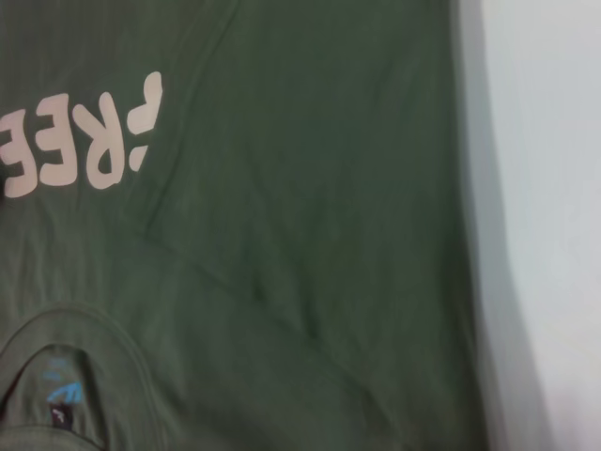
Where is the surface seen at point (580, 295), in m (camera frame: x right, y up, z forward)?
(0.091, -0.022, 0.189)

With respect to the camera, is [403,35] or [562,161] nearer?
[562,161]

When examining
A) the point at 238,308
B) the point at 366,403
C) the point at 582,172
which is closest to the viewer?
the point at 582,172

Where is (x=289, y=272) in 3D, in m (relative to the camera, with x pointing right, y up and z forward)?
(-0.007, -0.020, 0.248)

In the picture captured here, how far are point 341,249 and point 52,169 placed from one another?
21.0 cm

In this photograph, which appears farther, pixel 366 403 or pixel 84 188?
pixel 84 188

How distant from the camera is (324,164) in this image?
24.3cm

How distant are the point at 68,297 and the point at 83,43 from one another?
15.0 cm

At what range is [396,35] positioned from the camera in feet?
0.755

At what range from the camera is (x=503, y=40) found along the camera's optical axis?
0.688ft

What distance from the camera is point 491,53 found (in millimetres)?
212

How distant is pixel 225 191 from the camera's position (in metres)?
0.272

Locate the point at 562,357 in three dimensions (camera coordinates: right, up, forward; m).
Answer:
(0.085, -0.043, 0.191)

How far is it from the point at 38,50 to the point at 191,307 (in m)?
0.208

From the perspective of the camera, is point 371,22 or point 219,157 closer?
point 371,22

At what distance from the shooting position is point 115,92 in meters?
0.321

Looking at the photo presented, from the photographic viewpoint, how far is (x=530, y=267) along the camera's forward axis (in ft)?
0.651

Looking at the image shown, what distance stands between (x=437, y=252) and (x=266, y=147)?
0.309 feet

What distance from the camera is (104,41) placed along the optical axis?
0.330m

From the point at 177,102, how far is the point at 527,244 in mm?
185

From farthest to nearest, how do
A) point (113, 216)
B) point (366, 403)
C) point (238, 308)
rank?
1. point (113, 216)
2. point (238, 308)
3. point (366, 403)

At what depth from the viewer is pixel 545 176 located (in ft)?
0.650

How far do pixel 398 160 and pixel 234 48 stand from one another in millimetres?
107
